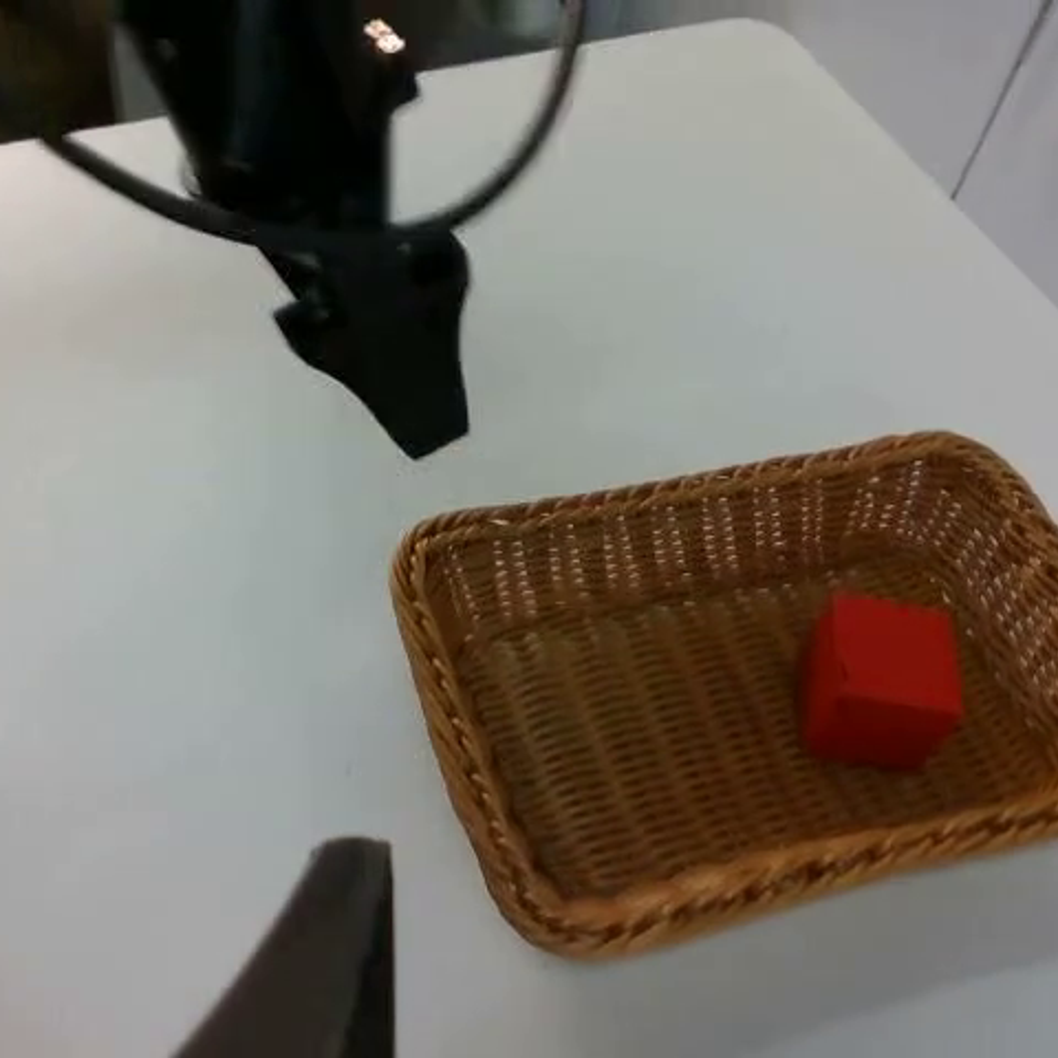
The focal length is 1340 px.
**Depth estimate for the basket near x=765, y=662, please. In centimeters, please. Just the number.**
60.3

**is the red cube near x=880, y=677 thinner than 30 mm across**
No.

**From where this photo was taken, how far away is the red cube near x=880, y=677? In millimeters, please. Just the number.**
537

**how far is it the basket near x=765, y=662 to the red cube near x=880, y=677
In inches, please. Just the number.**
2.8

